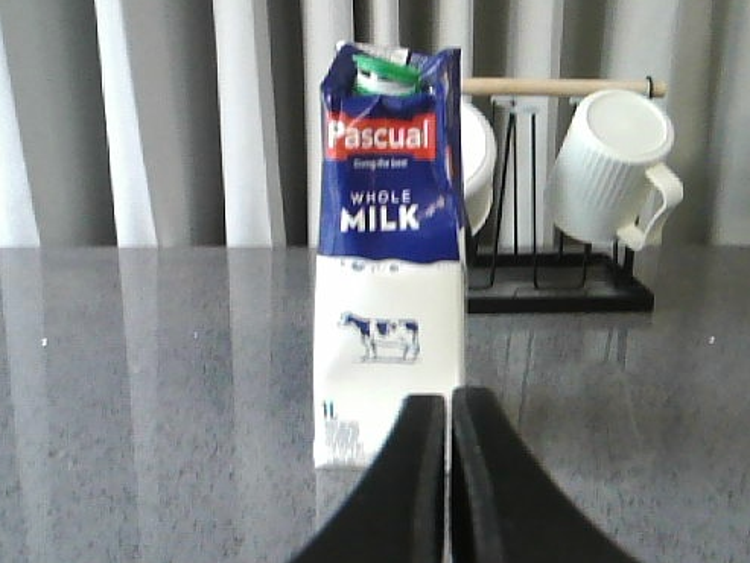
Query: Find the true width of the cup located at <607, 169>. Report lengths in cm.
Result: 9.5 cm
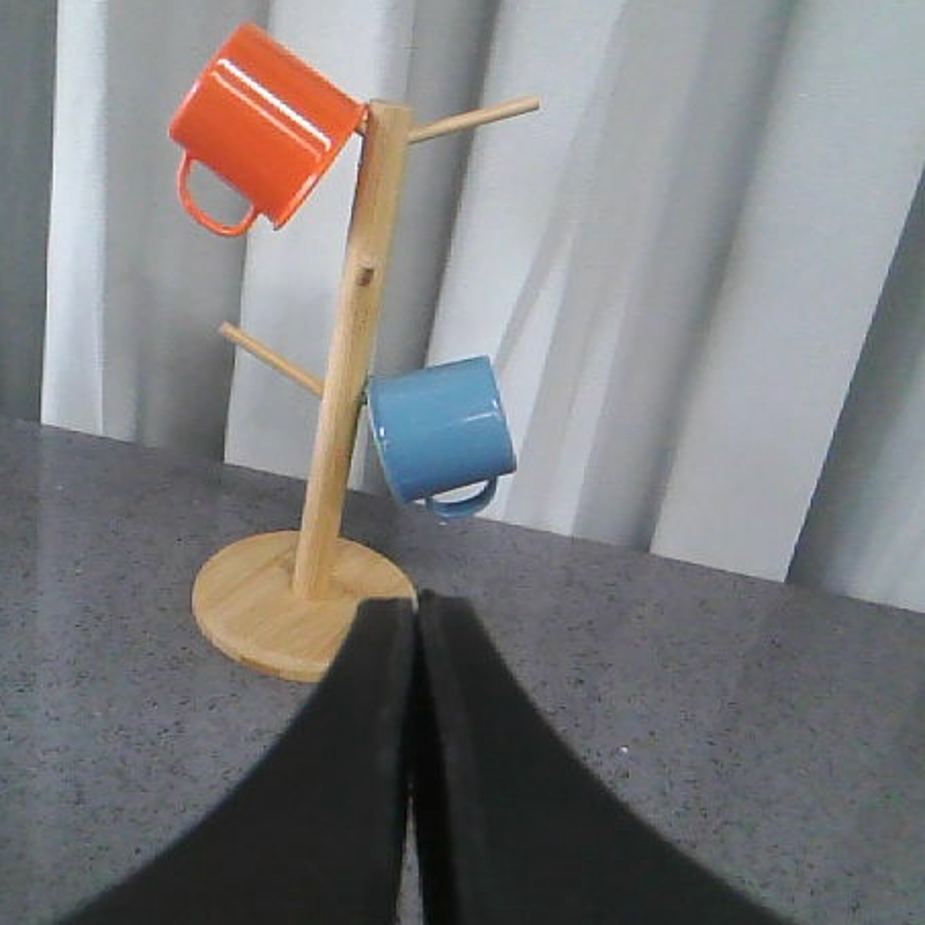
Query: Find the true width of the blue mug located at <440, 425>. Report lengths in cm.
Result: 6.7 cm
